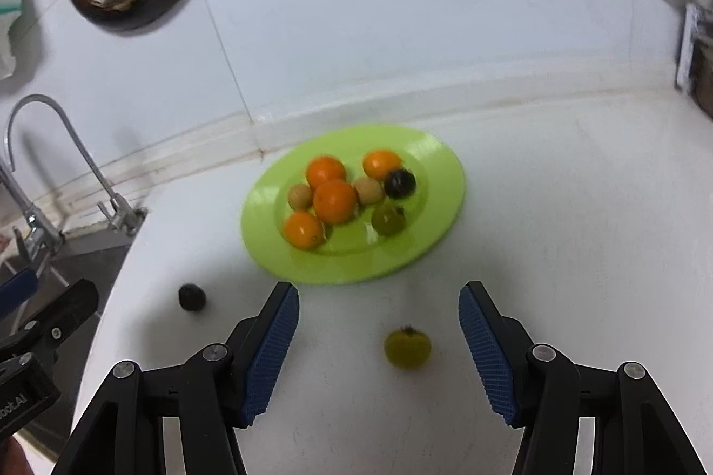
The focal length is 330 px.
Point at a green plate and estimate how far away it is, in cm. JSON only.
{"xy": [354, 254], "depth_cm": 26.7}
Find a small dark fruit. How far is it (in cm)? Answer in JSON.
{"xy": [399, 183], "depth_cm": 29.8}
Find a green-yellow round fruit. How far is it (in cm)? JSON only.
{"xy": [408, 346], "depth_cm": 18.7}
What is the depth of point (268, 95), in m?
0.402
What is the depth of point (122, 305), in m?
0.274
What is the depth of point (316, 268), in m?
0.257
